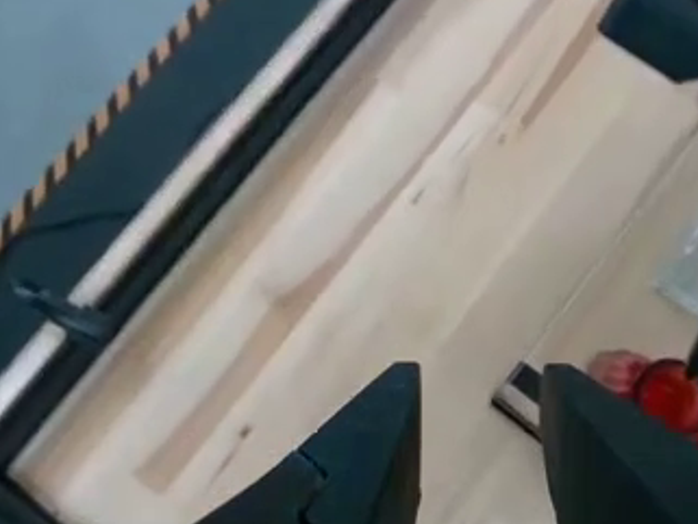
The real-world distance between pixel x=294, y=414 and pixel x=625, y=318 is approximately 221 mm.
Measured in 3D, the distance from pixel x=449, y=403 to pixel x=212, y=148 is 243 mm.
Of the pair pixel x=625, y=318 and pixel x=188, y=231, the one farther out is pixel x=188, y=231.
